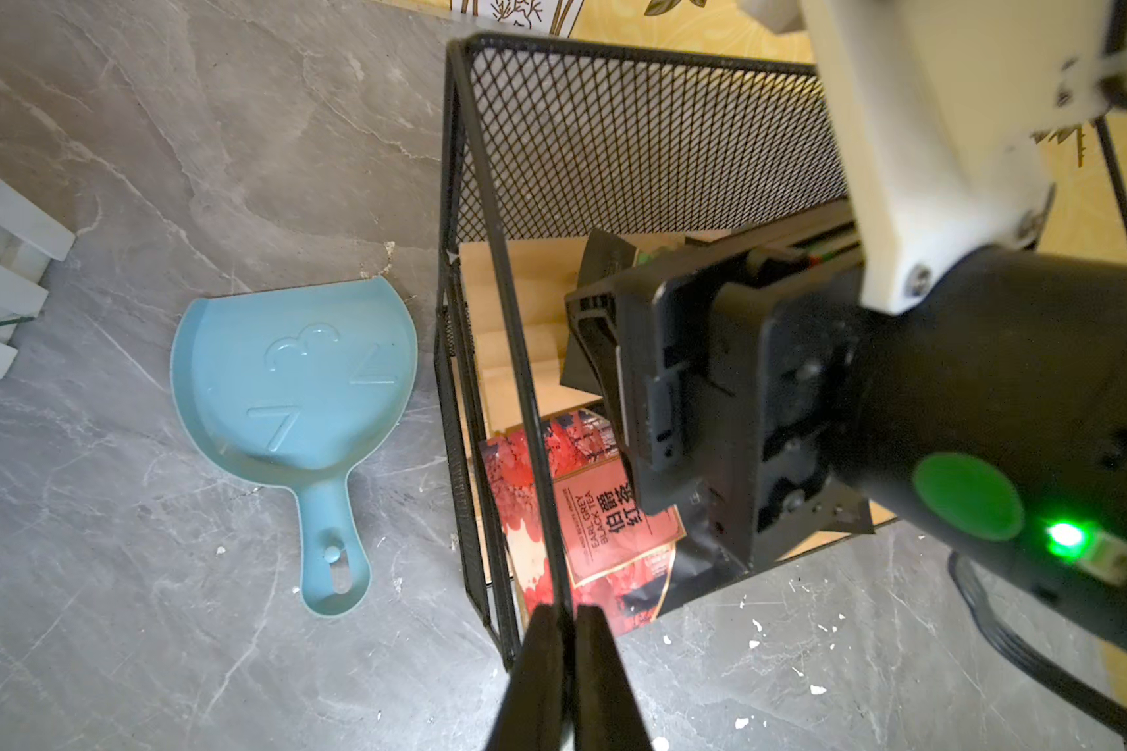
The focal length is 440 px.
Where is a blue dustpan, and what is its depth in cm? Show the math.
Position in the image: (291, 366)
Opposite edges: (285, 290), (324, 615)
Size in the image = √((324 - 285)² + (615 - 290)²) = 327 px
Actual size ≈ 20.2 cm
Distance = focal length × actual size / size in the image = 440 × 20.2 / 327 = 27.2 cm
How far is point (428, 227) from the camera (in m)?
0.353
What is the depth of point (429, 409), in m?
0.322
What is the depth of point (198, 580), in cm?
26.5
